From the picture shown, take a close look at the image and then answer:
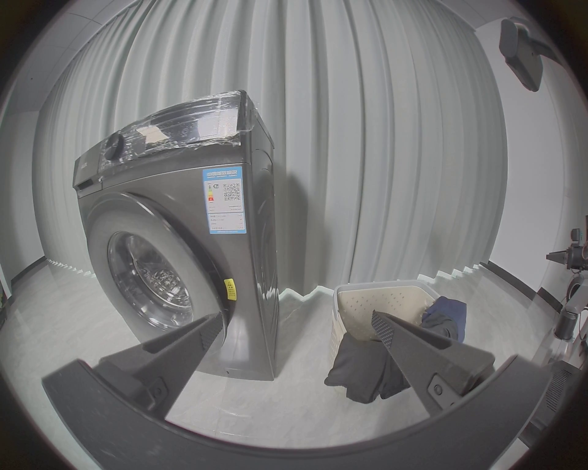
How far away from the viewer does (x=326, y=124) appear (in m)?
0.703

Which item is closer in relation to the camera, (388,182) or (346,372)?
(346,372)

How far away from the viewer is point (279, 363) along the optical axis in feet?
1.808

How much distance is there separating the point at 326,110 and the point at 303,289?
1.005 metres

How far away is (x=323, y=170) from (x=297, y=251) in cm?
45.2

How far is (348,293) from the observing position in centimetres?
52.4

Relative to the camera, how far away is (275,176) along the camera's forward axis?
730mm

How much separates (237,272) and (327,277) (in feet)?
2.603

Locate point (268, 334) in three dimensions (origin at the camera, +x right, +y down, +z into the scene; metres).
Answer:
(-0.071, 0.285, 0.409)

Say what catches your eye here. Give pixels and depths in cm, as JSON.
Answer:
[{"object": "basket", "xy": [380, 303], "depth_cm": 54.2}]

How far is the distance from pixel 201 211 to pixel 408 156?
1016 mm

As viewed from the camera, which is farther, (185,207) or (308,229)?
(308,229)

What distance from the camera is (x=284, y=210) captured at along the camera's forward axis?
2.751 ft

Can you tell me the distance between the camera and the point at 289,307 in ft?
2.881

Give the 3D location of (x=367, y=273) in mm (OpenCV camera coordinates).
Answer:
(464, 244, 928)

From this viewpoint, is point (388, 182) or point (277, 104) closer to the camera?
point (277, 104)

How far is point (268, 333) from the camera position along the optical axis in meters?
0.399

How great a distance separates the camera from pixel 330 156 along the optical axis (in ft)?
2.521
